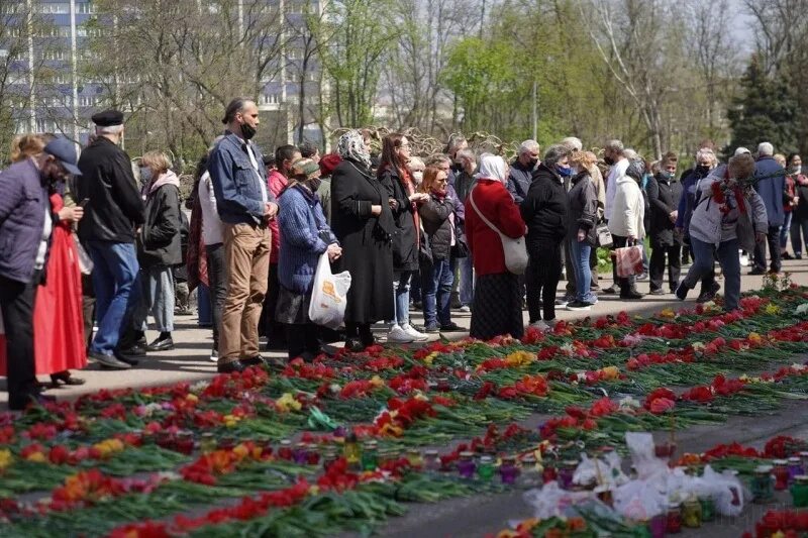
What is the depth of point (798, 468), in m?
7.348
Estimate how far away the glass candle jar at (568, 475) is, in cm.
716.4
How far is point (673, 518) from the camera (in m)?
6.434
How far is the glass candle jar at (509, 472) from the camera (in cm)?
729.3
